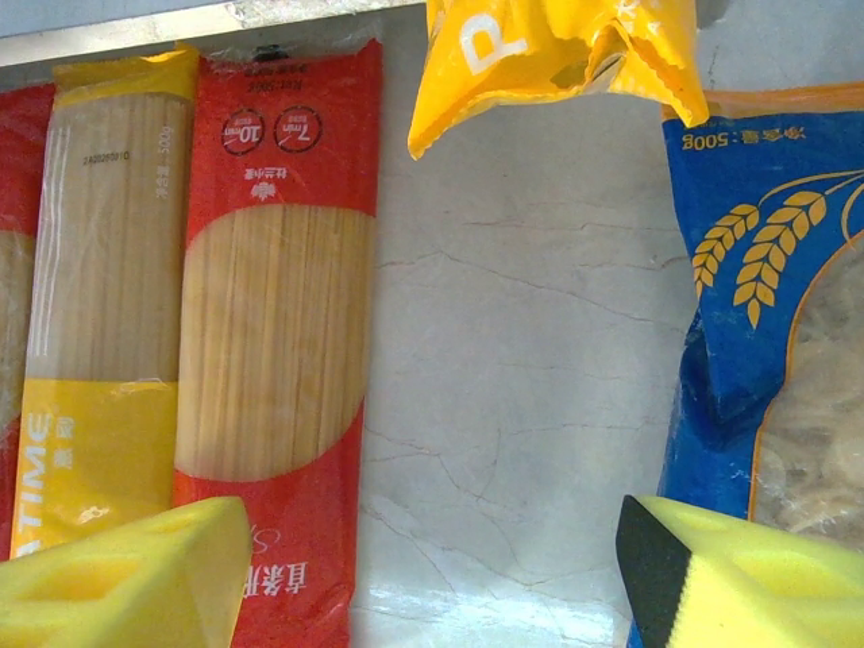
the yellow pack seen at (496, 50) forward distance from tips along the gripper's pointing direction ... 7.4 centimeters.
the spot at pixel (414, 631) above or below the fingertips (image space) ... Below.
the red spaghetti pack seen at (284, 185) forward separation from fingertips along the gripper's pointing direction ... 15.1 centimeters.
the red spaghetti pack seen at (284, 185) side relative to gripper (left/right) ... Left.
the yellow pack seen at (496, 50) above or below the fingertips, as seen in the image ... Above.
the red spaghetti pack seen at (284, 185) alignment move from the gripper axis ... Left 6.0 centimeters / up 2.8 centimeters.
